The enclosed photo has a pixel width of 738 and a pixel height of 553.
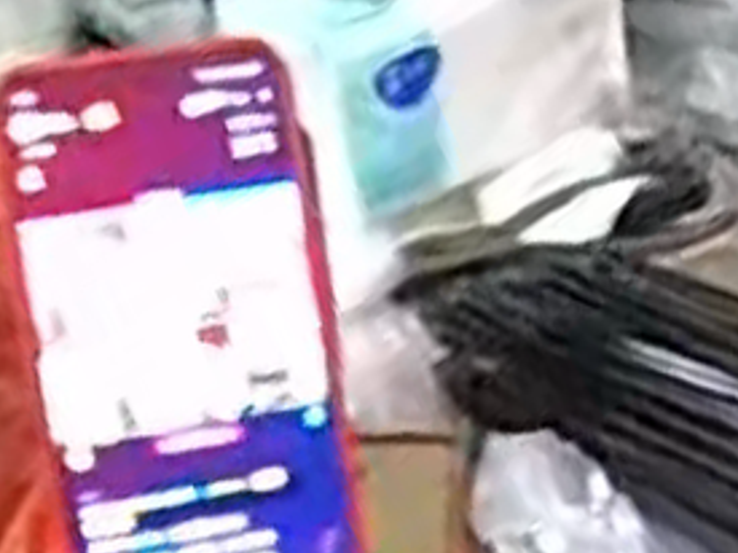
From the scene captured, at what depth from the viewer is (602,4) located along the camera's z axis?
2.459 ft

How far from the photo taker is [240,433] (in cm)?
47.8

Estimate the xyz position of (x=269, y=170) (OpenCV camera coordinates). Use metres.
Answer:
(-0.026, -0.028, 0.481)

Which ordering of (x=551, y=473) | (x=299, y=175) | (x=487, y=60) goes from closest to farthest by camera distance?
1. (x=299, y=175)
2. (x=551, y=473)
3. (x=487, y=60)

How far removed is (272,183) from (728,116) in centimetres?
33.8

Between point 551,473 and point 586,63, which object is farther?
point 586,63

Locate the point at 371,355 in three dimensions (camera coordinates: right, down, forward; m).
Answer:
(0.001, 0.028, 0.647)

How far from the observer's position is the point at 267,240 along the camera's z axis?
0.48 m

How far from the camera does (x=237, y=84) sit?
1.565ft

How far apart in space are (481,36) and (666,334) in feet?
0.48

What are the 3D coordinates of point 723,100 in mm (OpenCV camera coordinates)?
(151, -75, 768)

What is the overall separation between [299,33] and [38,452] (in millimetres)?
267

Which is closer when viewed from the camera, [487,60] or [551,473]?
[551,473]

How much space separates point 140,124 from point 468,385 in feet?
0.62

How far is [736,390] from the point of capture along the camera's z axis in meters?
0.62

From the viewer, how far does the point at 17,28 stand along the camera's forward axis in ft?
2.31

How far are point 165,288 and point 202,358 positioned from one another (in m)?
0.02

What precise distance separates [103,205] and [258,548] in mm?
97

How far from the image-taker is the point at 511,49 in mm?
724

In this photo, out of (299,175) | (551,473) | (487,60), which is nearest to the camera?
(299,175)

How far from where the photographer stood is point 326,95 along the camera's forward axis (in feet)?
2.29

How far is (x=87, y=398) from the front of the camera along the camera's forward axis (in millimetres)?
473
